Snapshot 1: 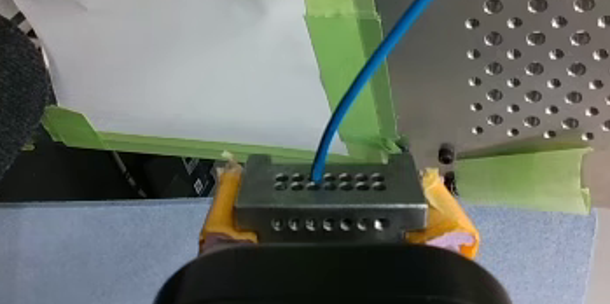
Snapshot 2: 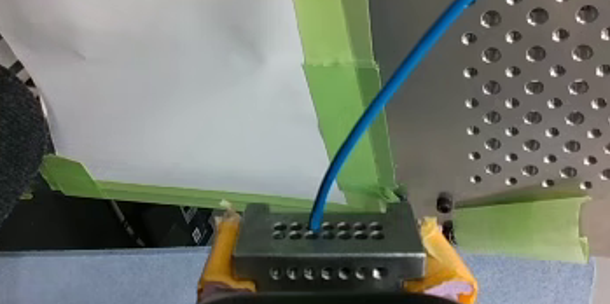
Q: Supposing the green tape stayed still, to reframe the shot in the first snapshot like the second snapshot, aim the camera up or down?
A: Up
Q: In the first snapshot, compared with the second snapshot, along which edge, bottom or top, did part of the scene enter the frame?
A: Bottom
